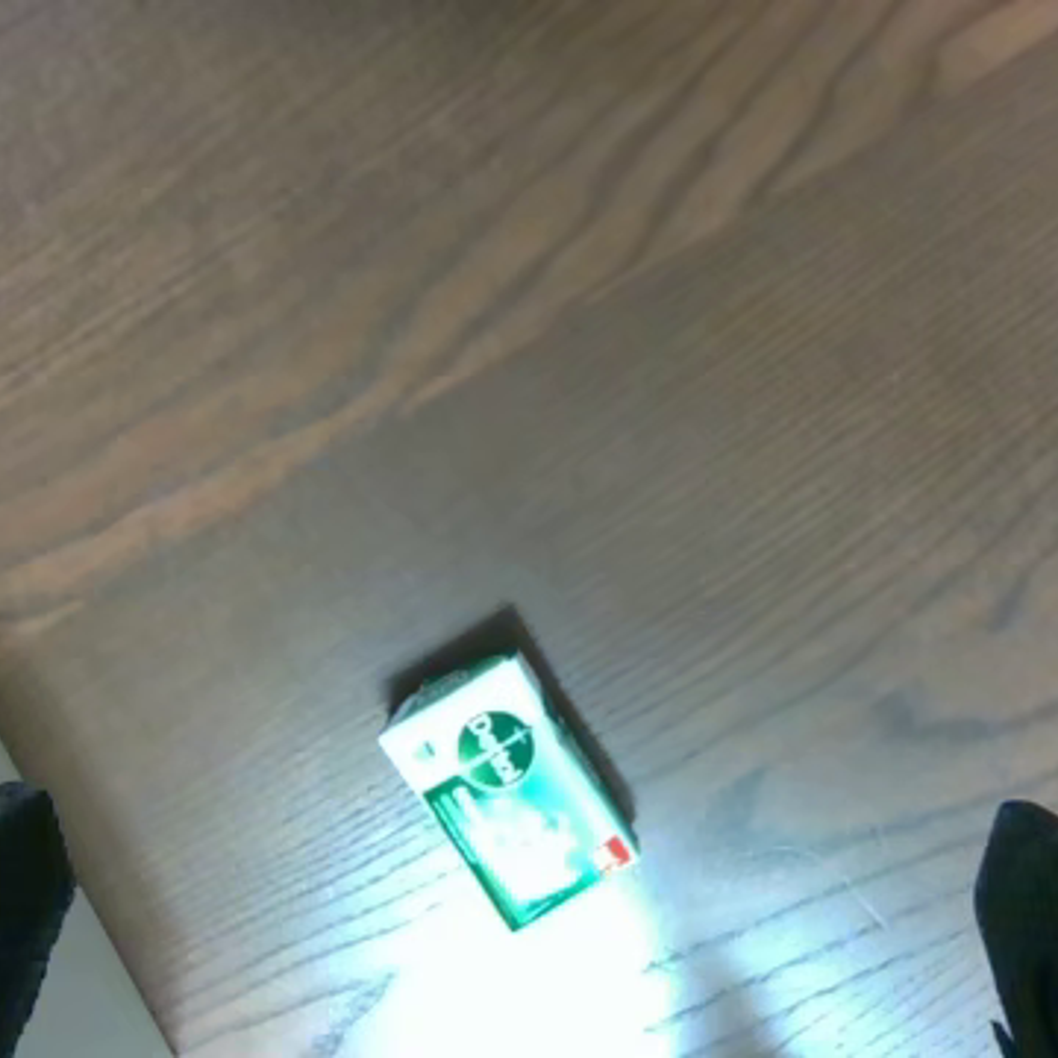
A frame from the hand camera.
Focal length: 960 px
Any idea how wide the green packet is?
[A] 5.3 cm
[B] 1.4 cm
[C] 10.2 cm
[D] 2.7 cm
A
How long would the green packet be if I held it up to a ruler?
[A] 1.0 cm
[B] 2.0 cm
[C] 8.8 cm
[D] 4.2 cm
C
